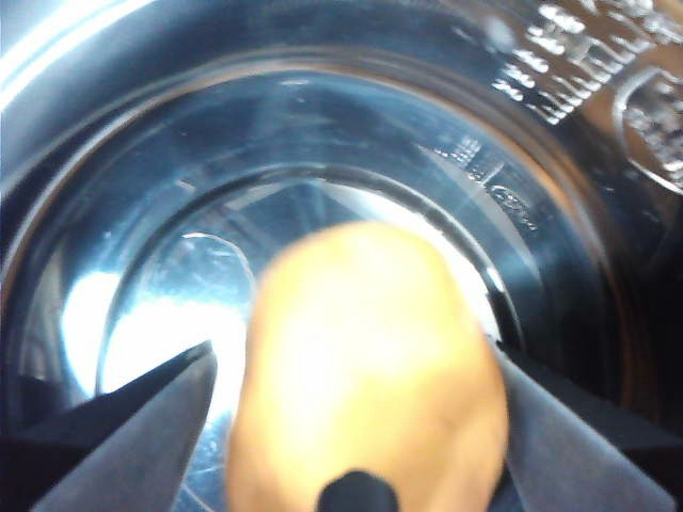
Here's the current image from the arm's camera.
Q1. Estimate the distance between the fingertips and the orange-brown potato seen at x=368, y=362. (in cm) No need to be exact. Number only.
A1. 5

